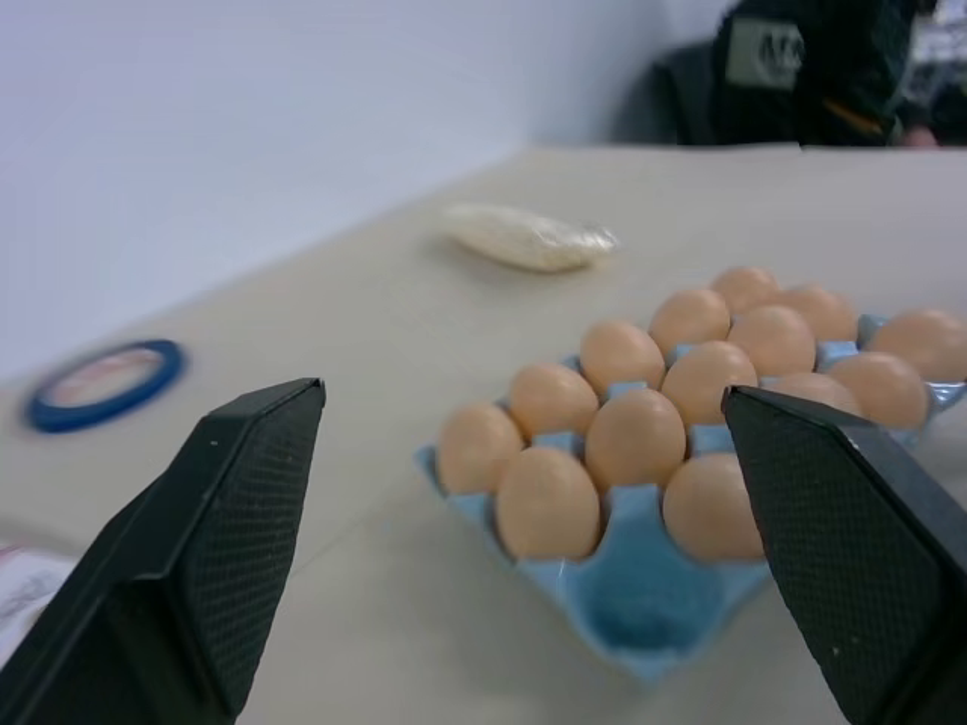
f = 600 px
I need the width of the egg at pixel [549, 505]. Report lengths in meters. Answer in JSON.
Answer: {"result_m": 0.038}
